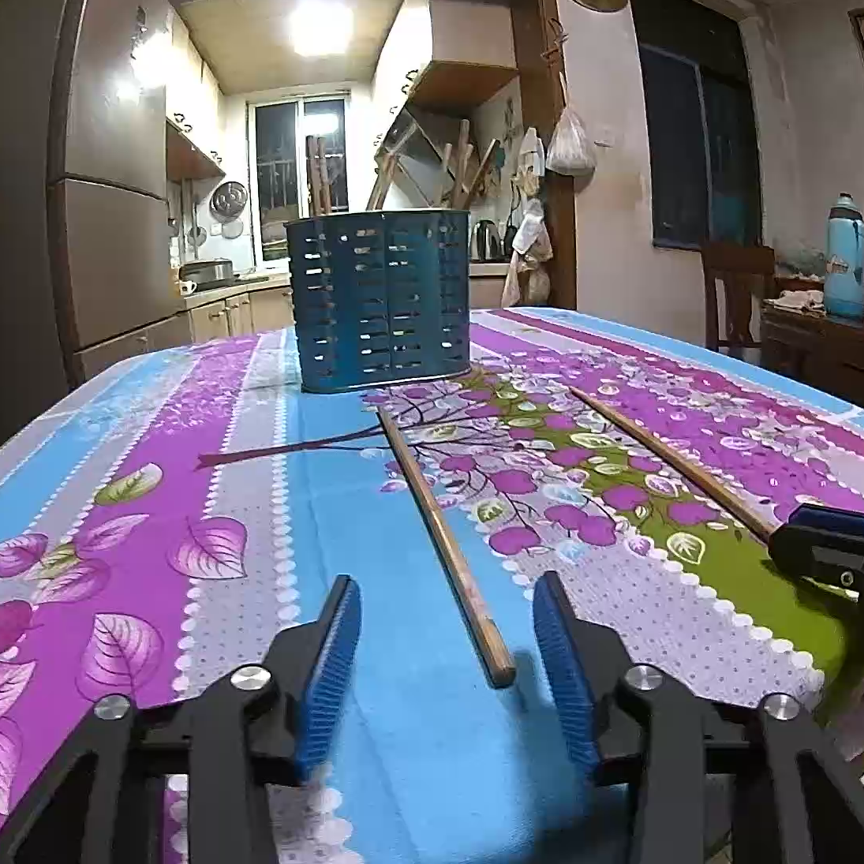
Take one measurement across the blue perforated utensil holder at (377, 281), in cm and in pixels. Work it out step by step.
Physical size ~ 14.0 cm
Opposite edges: (292, 306), (467, 292)
Apparent size = sqrt((467 - 292)**2 + (306 - 292)**2) = 176 px
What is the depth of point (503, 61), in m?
1.460
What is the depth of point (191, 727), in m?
0.066
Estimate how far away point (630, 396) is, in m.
0.341
